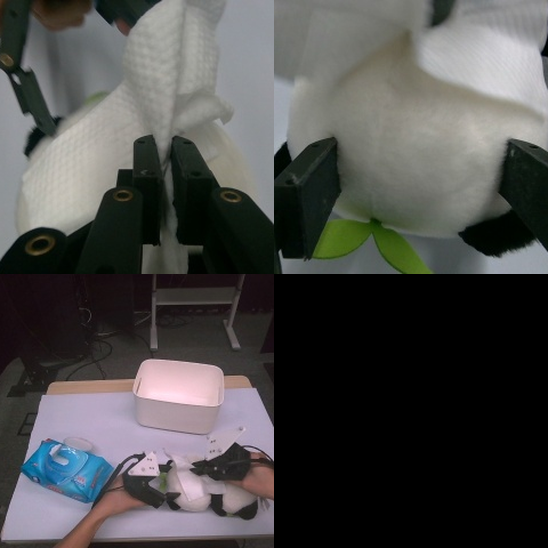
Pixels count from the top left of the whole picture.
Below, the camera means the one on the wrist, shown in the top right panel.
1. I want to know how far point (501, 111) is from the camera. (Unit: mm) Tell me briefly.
It's roughly 91 millimeters from the lens.
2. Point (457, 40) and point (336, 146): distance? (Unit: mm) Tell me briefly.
65 millimeters or so.
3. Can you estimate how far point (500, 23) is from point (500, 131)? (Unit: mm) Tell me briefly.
Close to 51 millimeters.
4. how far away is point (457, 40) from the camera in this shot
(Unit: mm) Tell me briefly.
I'd say 103 millimeters.
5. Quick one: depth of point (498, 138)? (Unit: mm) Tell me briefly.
About 90 millimeters.
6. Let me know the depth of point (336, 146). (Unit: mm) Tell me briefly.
Roughly 91 millimeters from the viewpoint.
